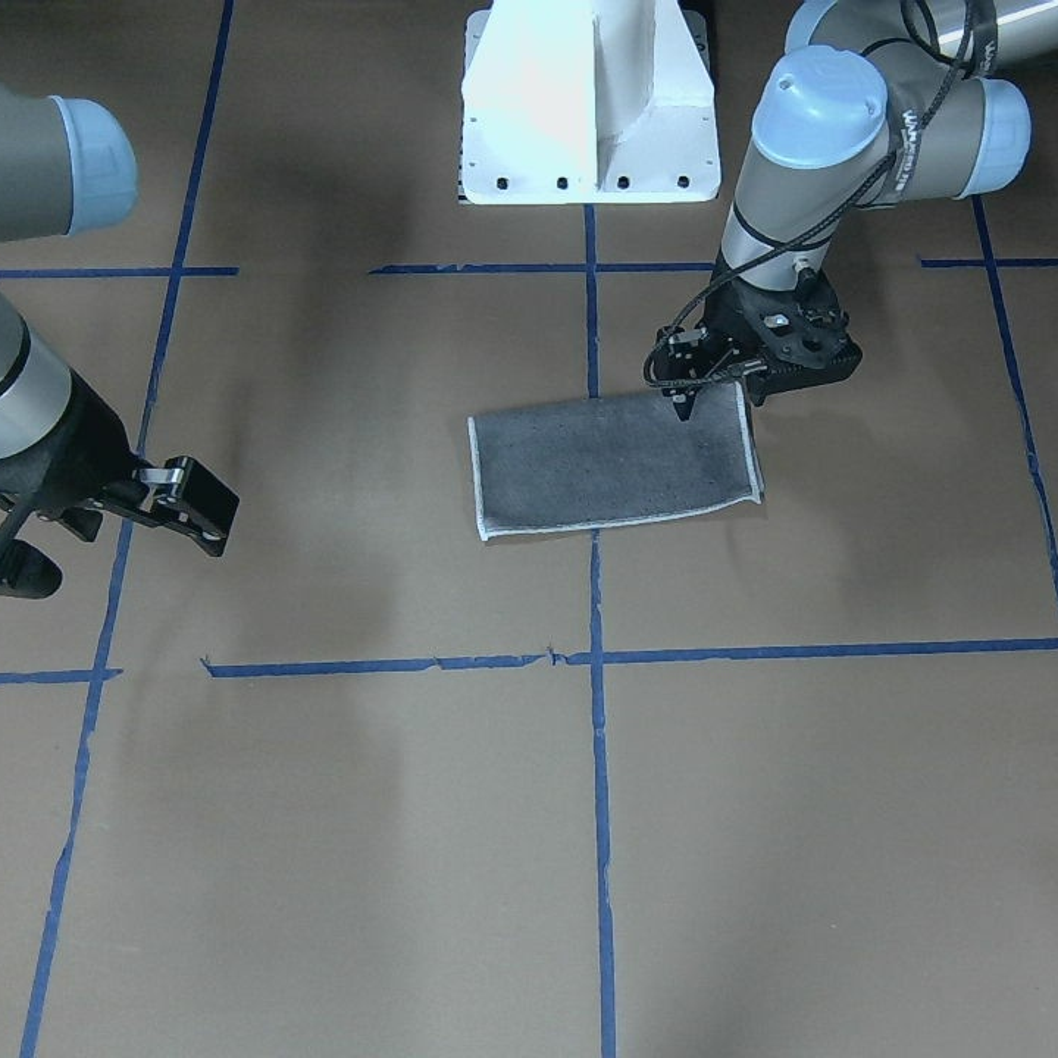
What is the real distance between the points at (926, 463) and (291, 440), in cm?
57.1
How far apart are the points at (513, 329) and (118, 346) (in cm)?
36.1
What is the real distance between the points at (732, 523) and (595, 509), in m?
0.12
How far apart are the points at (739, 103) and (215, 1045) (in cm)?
98.3
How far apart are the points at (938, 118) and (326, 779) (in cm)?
65.1
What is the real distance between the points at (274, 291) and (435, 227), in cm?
16.8
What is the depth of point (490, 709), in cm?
81.4
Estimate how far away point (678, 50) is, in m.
1.01
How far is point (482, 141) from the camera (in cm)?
104.1
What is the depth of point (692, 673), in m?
0.83
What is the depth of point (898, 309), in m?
0.99
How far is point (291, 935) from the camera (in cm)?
74.4
